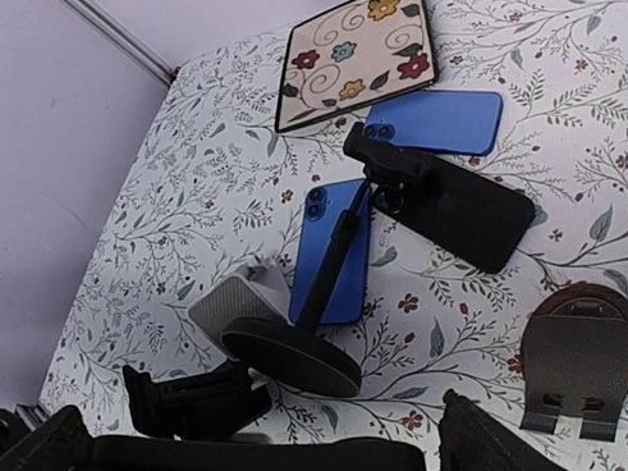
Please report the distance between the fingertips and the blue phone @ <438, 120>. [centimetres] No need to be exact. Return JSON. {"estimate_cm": 37}
